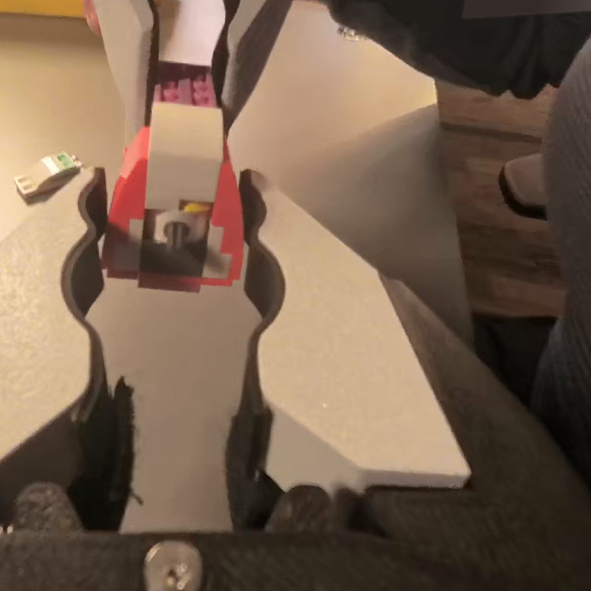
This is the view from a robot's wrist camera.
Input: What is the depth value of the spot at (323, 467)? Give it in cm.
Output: 7.2 centimeters
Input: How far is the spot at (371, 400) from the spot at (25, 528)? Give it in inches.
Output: 1.9 inches
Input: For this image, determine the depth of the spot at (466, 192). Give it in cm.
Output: 152.7 centimeters
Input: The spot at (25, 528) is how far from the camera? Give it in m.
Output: 0.055 meters
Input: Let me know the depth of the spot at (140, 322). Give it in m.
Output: 0.211 meters
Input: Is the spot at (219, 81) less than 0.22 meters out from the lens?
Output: Yes
